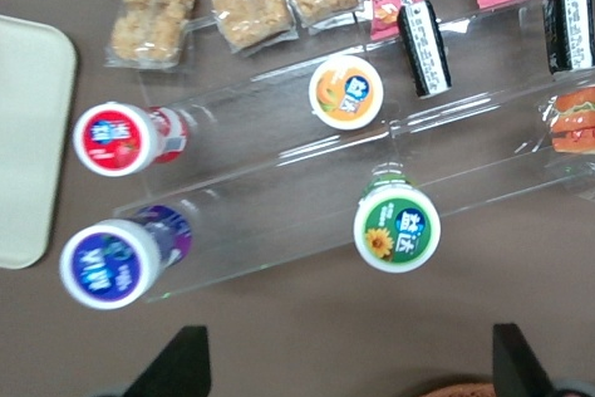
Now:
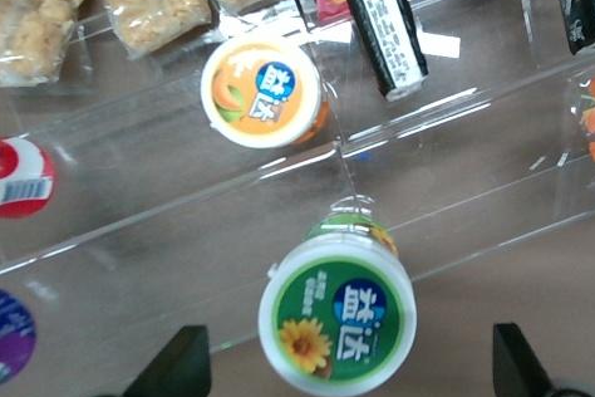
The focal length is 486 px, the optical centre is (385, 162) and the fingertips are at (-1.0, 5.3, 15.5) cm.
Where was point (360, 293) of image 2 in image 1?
[411, 216]
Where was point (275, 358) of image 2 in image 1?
[362, 249]
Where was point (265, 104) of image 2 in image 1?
[349, 102]
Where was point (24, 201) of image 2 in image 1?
[171, 152]
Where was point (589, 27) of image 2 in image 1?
[561, 60]
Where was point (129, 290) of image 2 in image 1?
[250, 213]
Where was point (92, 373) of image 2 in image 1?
[225, 264]
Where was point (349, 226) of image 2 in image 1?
[400, 180]
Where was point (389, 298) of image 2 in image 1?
[426, 220]
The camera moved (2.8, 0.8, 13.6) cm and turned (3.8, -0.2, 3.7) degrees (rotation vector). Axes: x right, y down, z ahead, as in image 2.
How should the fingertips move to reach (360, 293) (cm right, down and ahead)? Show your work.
In image 1: (411, 216)
Lens distortion: small
With the camera's turn undone = (411, 216) rotated by (-3.8, 0.2, -3.7) degrees = (417, 247)
Parallax in x = 417 - 360 = 57 px
Pixels from centre = 417 - 385 = 32 px
Depth = (focal length · move right - pixels from centre · move ahead) / parallax = (486 · 2.8 - 32 · 13.6) / 57 = (1360.8 - 435.2) / 57 = 925.6 / 57 = 16.2 cm
Right of the camera = (x - centre x) · depth / focal length = (360 - 385) · 16.2 / 486 = -0.8 cm
Down from the camera = (y - centre y) · depth / focal length = (293 - 162) · 16.2 / 486 = 4.4 cm
Offset = (right, down, depth) - fingertips = (-0.8, 4.4, 16.2) - (-1.0, 5.3, 15.5) = (0.2, -0.9, 0.7) cm
Between the fingers? maybe
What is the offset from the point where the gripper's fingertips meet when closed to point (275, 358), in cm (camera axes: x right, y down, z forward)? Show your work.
In image 1: (362, 249)
Lens distortion: small
With the camera's turn undone = (362, 249) rotated by (-3.8, 0.2, -3.7) degrees = (370, 284)
Parallax in x = 370 - 275 = 95 px
Pixels from centre = 370 - 385 = -15 px
Depth = (focal length · move right - pixels from centre · move ahead) / parallax = (486 · 2.8 - (-15) · 13.6) / 95 = (1360.8 - (-204)) / 95 = 1564.8 / 95 = 16.5 cm
Right of the camera = (x - centre x) · depth / focal length = (275 - 385) · 16.5 / 486 = -3.7 cm
Down from the camera = (y - centre y) · depth / focal length = (358 - 162) · 16.5 / 486 = 6.7 cm
Offset = (right, down, depth) - fingertips = (-3.7, 6.7, 16.5) - (-1.0, 5.3, 15.5) = (-2.7, 1.4, 1.0) cm
Between the fingers? maybe
